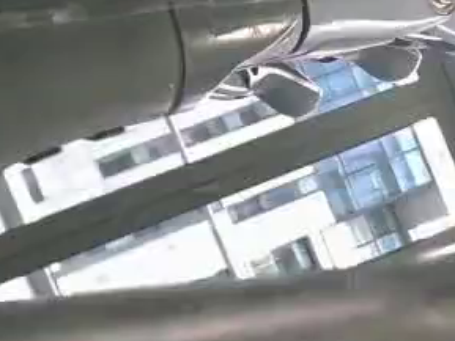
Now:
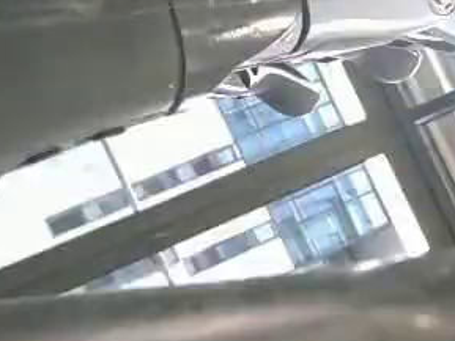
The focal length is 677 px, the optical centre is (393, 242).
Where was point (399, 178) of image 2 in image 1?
[446, 138]
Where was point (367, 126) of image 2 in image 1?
[417, 84]
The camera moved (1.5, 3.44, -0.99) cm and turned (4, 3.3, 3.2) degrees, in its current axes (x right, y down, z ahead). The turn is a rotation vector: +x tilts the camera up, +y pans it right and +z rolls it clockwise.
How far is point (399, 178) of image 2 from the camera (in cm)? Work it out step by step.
In image 1: (446, 138)
Lens distortion: small
Corrected for the turn = (446, 138) rotated by (-4, -3.3, -3.2) degrees = (402, 184)
Shift in y = 184 − 178 = 6 px, too small to triangulate
Depth ≈ 295.2 cm
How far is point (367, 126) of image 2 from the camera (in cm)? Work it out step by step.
In image 1: (417, 84)
Lens distortion: small
Corrected for the turn = (417, 84) rotated by (-4, -3.3, -3.2) degrees = (371, 133)
Shift in y = 133 − 126 = 7 px, too small to triangulate
Depth ≈ 296.3 cm
